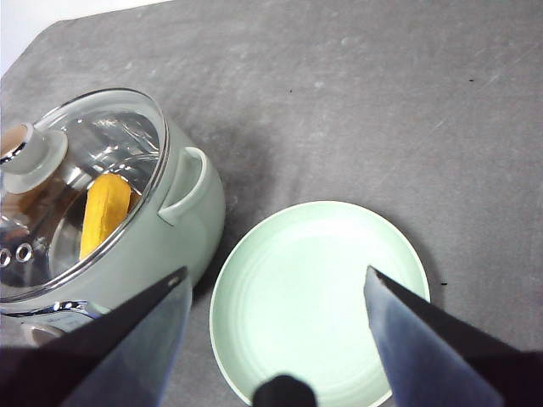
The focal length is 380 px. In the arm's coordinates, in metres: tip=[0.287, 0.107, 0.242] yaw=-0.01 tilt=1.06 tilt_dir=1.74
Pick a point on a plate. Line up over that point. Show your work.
Plate: pixel (289, 315)
Spot straight below the gripper: (360, 401)
Error right in the image ≈ -0.057 m
Error up in the image ≈ 0.074 m
Image right, in the arm's axes = (cos(yaw), sin(yaw)) = (cos(-0.01), sin(-0.01)) = (1.000, -0.010)
Image up, in the arm's axes = (-sin(yaw), cos(yaw)) = (0.010, 1.000)
Move = error right × image right + error up × image up = -0.057 × (1.000, -0.010) + 0.074 × (0.010, 1.000) = (-0.056, 0.075) m
Goal = tip + move = (0.287, 0.107) + (-0.056, 0.075) = (0.231, 0.182) m
Distance to move = √((-0.056)² + 0.075²) = 0.094 m
Lined up before the move (within 0.02 m)? 0.094 ≥ 0.02, so no
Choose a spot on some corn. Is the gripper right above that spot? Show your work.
Corn: pixel (108, 195)
Spot straight below the gripper: (360, 401)
Error right in the image ≈ -0.242 m
Error up in the image ≈ 0.203 m
Image right, in the arm's axes = (cos(yaw), sin(yaw)) = (cos(-0.01), sin(-0.01)) = (1.000, -0.010)
Image up, in the arm's axes = (-sin(yaw), cos(yaw)) = (0.010, 1.000)
Move = error right × image right + error up × image up = -0.242 × (1.000, -0.010) + 0.203 × (0.010, 1.000) = (-0.240, 0.205) m
Goal = tip + move = (0.287, 0.107) + (-0.240, 0.205) = (0.047, 0.312) m
Distance to move = √((-0.240)² + 0.205²) = 0.316 m
Lined up (within 0.02 m)? 0.316 ≥ 0.02, so no
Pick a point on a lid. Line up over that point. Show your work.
Lid: pixel (110, 131)
Spot straight below the gripper: (360, 401)
Error right in the image ≈ -0.234 m
Error up in the image ≈ 0.269 m
Image right, in the arm's axes = (cos(yaw), sin(yaw)) = (cos(-0.01), sin(-0.01)) = (1.000, -0.010)
Image up, in the arm's axes = (-sin(yaw), cos(yaw)) = (0.010, 1.000)
Move = error right × image right + error up × image up = -0.234 × (1.000, -0.010) + 0.269 × (0.010, 1.000) = (-0.231, 0.271) m
Goal = tip + move = (0.287, 0.107) + (-0.231, 0.271) = (0.056, 0.378) m
Distance to move = √((-0.231)² + 0.271²) = 0.356 m
Lined up before the move (within 0.02 m)? 0.356 ≥ 0.02, so no
